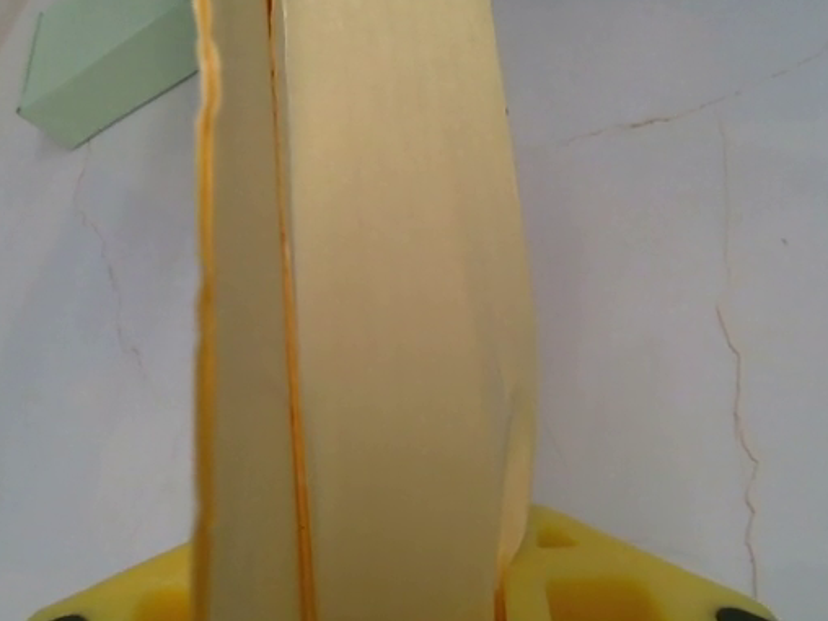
The gripper must shift which way to line up with the green box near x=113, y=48, left or right?

left

Gripper-frame vertical error to the green box?

up by 0.045 m

